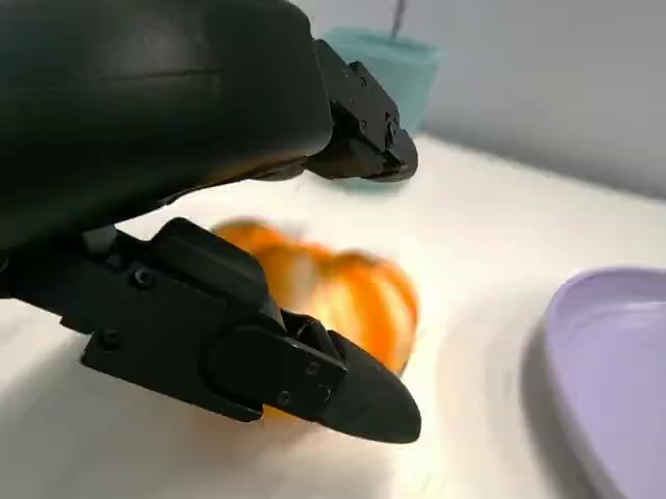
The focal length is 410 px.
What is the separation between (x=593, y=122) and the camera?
21.80 inches

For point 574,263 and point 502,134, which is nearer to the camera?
point 574,263

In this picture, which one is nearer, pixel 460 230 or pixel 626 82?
pixel 460 230

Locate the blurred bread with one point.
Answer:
(348, 290)

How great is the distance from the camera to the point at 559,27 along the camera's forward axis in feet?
1.68

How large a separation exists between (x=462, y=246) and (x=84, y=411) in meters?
0.29

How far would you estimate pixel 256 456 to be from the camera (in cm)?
17.4

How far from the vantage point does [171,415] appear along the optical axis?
184 millimetres

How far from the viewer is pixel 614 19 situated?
1.610 ft

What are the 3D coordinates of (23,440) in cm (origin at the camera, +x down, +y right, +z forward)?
(7.8, -12.9, 16.6)

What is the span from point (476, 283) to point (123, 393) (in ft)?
0.79

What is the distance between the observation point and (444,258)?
0.33 meters

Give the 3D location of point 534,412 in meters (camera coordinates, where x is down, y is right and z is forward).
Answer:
(0.088, 0.106, 0.220)

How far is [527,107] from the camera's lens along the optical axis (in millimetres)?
572

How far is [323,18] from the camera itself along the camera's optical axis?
61.5 cm

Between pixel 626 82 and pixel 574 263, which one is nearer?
pixel 574 263

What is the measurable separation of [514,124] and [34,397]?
0.62 m

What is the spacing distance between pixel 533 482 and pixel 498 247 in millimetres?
212
